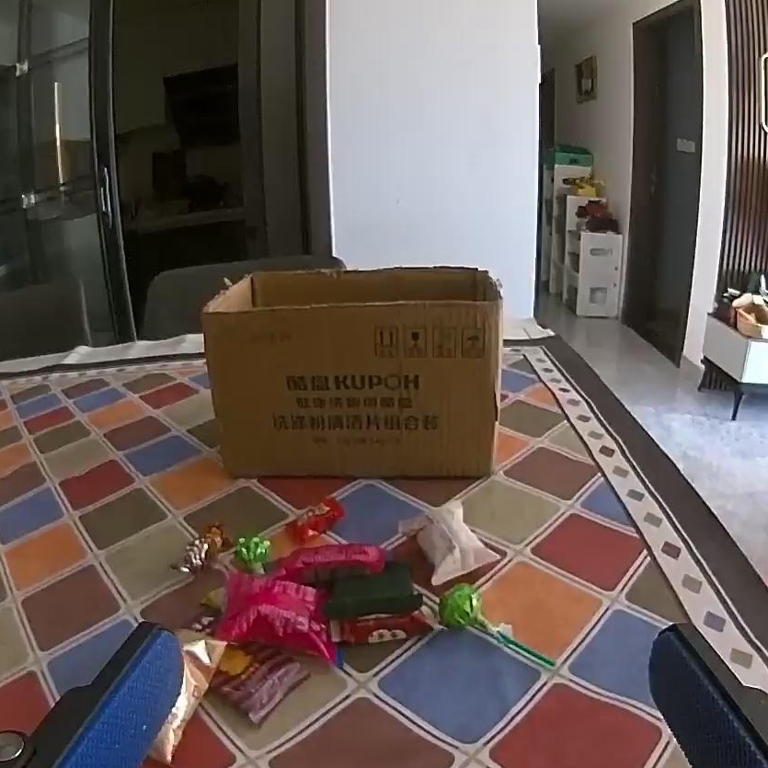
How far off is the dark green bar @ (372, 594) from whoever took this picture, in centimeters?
29.9 cm from the camera.

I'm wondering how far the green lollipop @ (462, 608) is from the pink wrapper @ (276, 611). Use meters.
Just about 0.103 m.

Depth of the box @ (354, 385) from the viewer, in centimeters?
It's about 42.7 cm away.

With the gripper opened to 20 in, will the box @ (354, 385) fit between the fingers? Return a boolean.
true

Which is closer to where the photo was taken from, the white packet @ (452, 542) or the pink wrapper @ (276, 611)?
It's the pink wrapper.

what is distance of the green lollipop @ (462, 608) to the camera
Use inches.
I'd estimate 12.2 in.

